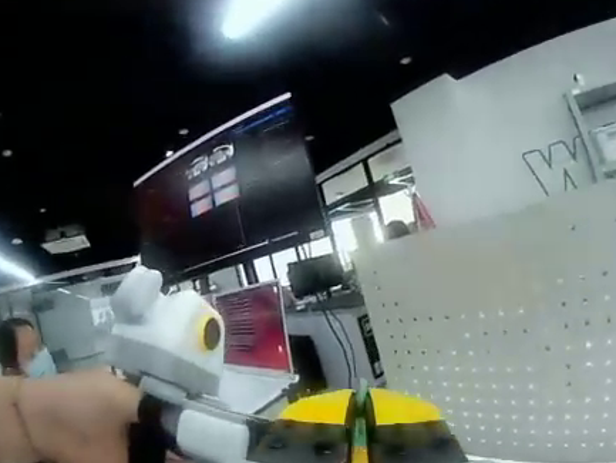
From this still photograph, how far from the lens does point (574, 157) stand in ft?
5.656

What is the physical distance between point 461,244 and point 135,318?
1.091 feet

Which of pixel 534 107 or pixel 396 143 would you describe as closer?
pixel 534 107

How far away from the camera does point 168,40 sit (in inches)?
64.59

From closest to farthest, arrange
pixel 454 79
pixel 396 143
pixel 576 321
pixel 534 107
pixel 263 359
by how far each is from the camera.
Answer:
pixel 576 321
pixel 263 359
pixel 534 107
pixel 454 79
pixel 396 143

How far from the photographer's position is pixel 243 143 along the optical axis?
70.1 cm

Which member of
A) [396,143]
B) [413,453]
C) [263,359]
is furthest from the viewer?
[396,143]

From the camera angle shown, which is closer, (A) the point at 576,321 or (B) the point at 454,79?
(A) the point at 576,321

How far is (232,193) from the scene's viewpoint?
707 millimetres

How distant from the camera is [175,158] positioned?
0.787 metres

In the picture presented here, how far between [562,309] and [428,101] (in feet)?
9.508

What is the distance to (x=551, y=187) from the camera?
76.55 inches

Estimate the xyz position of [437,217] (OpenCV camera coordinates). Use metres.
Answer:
(1.232, -0.147, 2.696)

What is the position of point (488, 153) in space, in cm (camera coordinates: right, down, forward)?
(159.1, -73.7, 229.1)

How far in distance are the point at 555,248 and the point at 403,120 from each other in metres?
2.976

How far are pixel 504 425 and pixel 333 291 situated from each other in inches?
108.04

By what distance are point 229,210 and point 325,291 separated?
7.818 ft

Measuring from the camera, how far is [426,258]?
0.363 meters

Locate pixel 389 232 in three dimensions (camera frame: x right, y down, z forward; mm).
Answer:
(613, 9, 2228)

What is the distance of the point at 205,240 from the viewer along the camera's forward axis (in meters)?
0.736

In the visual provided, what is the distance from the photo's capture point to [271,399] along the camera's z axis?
593 millimetres

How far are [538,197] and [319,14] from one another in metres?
2.348

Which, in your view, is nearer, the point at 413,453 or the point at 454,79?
the point at 413,453
